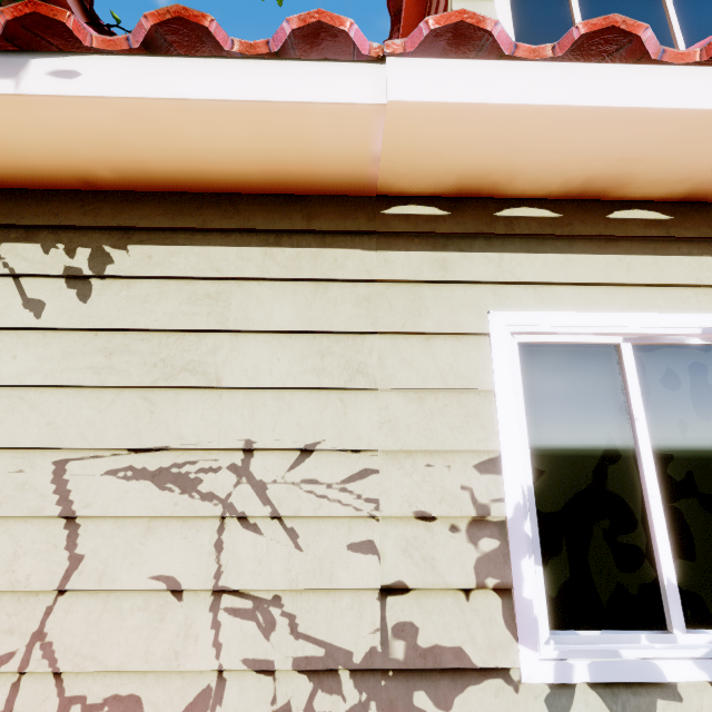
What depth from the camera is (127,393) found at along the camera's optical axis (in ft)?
4.88

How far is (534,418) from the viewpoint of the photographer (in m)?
1.55

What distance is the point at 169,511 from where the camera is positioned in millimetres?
1366

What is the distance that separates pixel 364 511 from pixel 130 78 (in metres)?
1.81

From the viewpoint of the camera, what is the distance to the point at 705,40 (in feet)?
4.46

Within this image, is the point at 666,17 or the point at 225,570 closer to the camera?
the point at 225,570

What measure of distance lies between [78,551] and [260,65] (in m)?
1.93

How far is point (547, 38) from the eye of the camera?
82.0 inches

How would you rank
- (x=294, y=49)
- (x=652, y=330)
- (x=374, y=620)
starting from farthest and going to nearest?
(x=652, y=330) > (x=294, y=49) > (x=374, y=620)

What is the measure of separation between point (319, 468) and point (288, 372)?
0.42 metres

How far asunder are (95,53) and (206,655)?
2.20 meters

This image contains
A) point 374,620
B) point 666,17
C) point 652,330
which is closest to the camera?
point 374,620

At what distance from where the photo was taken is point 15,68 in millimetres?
1274

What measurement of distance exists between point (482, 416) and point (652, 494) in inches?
29.7

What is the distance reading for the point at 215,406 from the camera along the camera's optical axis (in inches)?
58.2

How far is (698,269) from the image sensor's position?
1683mm

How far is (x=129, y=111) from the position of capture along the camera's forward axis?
131cm

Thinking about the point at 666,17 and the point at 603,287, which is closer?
the point at 603,287

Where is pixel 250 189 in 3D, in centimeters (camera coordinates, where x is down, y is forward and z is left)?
(-80, 171, 51)

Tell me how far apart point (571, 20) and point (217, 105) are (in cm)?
226

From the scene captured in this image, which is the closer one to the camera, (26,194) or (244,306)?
(244,306)

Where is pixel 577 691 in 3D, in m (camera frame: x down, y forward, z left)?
(1.19, 1.27, -0.79)

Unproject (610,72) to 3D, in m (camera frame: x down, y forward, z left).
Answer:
(-1.05, 1.32, -0.94)
